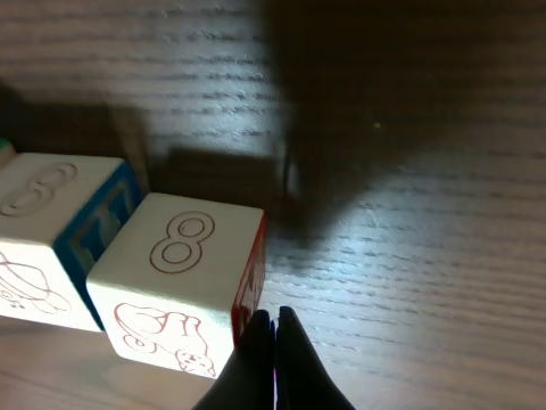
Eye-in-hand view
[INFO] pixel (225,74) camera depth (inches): 2.8
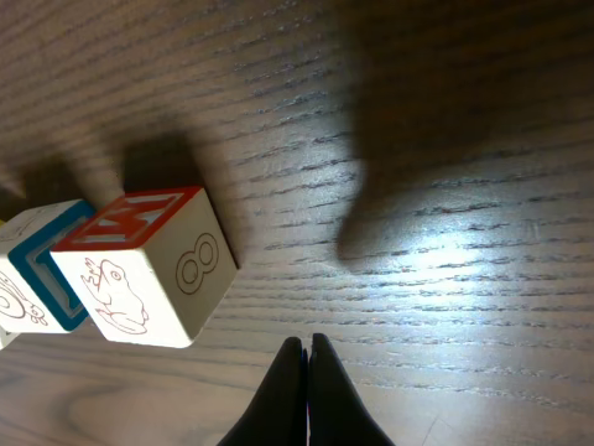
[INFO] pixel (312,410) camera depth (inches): 2.4
